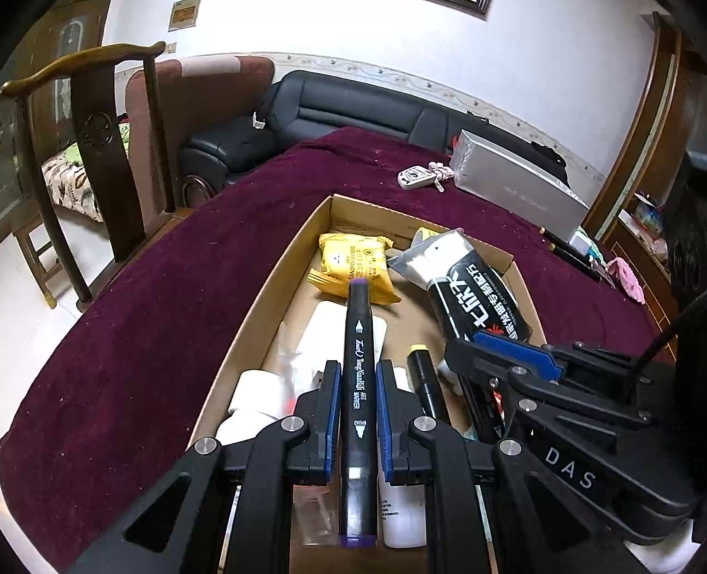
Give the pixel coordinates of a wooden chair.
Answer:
[101,139]

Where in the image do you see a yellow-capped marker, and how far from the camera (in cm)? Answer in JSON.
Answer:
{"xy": [426, 378], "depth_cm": 15.6}

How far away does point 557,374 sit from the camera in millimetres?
109

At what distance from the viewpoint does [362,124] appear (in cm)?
128.6

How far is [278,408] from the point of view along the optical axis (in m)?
0.112

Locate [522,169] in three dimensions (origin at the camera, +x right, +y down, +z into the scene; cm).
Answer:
(30.5, -21.7, 41.6)

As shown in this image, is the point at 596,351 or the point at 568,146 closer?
the point at 596,351

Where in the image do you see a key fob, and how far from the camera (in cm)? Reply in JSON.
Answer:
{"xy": [416, 177], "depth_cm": 42.4}

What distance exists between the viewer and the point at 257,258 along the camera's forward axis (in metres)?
0.219

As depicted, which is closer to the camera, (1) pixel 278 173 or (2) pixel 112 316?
(2) pixel 112 316

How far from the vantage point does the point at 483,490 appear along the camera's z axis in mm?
58

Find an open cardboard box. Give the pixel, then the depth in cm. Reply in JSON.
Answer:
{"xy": [284, 262], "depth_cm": 18.1}

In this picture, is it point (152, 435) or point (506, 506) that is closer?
point (506, 506)

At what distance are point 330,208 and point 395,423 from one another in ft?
0.730

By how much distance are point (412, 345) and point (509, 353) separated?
6.5cm

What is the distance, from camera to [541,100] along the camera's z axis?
113.6cm

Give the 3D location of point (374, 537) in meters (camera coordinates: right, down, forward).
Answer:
(0.007, 0.088, 0.071)

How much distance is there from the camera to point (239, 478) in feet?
0.195

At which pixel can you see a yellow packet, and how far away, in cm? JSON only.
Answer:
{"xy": [354, 263], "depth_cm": 20.1}

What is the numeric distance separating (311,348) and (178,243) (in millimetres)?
156

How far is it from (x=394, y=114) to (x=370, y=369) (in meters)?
1.475

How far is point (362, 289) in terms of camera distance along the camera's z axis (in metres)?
0.144
